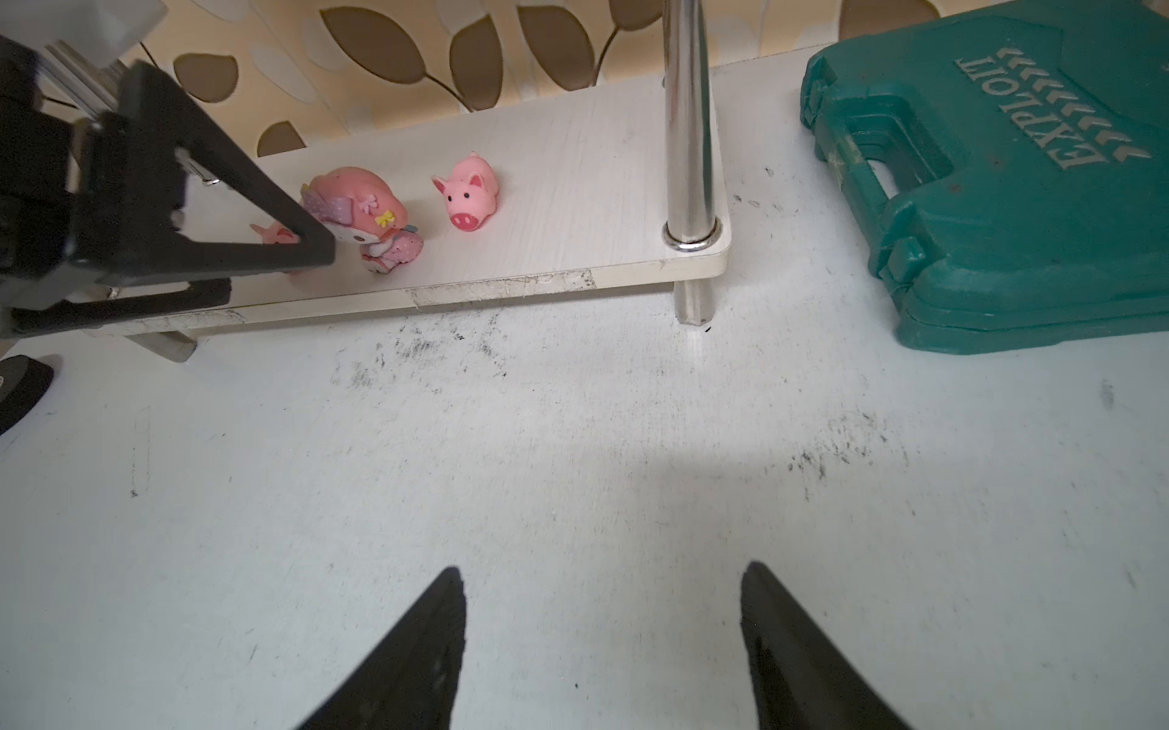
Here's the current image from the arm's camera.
**Question:** Given a 9cm finger opening, is the rounded pink toy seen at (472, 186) too wide? True or false?
**Answer:** False.

**Question:** To get to the rounded pink toy, must the green tool case seen at (1008, 104) move right or left in the picture?
**Answer:** Left.

